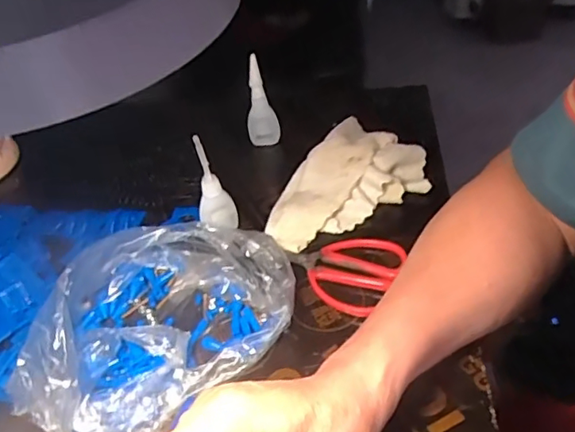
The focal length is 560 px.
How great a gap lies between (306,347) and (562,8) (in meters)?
2.497

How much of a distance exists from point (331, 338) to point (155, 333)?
5.40 inches

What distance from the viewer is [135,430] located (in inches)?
14.91

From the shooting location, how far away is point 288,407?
0.296 metres

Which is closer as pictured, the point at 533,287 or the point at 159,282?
the point at 533,287

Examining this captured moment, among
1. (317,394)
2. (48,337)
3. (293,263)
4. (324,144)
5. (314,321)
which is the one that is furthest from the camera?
(324,144)

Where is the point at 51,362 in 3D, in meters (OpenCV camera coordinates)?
(-0.162, 0.100, 0.381)

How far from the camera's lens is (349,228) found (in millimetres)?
531

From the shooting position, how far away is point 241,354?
420mm

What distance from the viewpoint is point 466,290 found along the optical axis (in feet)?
1.263

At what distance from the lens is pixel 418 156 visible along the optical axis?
56.5 centimetres

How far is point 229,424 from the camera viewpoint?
28.5 cm

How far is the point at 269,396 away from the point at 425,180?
1.054 ft

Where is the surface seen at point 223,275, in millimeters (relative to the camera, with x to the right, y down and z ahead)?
(-54, 50, 474)

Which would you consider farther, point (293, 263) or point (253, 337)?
point (293, 263)

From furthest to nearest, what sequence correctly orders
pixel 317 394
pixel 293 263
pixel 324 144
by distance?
pixel 324 144 > pixel 293 263 > pixel 317 394

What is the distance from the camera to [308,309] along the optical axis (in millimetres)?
461

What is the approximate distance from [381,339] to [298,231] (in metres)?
0.185

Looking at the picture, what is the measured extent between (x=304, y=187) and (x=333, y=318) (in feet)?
0.492

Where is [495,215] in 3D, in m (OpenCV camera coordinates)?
(0.156, 0.000, 0.416)

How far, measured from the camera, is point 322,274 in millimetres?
479

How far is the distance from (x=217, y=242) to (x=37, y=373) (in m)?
0.177

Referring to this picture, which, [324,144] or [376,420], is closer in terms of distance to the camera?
[376,420]
